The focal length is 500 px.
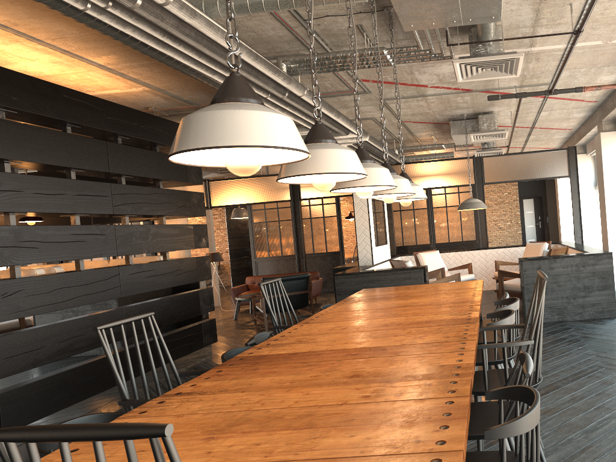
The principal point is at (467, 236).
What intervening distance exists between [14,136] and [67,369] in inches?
72.4

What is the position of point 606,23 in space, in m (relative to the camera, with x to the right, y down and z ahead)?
(1.31, -2.00, 4.72)

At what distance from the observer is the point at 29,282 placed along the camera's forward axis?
3.73 meters

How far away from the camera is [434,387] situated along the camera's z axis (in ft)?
5.46

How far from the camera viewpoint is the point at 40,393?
375 cm

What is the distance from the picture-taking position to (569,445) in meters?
2.89

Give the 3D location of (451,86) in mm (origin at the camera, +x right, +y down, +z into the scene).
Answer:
(-201, -1917, 6407)

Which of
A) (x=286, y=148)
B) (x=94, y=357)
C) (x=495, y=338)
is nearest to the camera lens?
(x=286, y=148)

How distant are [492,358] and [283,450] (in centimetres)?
201

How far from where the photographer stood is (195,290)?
5.86 meters

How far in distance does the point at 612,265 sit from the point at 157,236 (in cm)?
516

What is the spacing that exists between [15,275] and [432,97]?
189 inches

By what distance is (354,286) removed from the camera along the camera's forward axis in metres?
6.43

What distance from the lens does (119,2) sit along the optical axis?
9.07 feet

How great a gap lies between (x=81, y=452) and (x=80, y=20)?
295cm

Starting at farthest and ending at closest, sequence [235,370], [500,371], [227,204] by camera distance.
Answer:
[227,204] > [500,371] > [235,370]

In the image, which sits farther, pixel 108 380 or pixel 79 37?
pixel 108 380

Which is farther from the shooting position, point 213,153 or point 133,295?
point 133,295

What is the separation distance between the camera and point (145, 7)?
2.89 m

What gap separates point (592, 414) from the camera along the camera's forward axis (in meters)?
3.32

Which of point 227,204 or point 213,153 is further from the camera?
point 227,204

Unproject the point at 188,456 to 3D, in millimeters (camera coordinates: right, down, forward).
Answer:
(-708, 564, 1277)

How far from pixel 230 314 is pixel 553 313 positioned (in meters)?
6.29
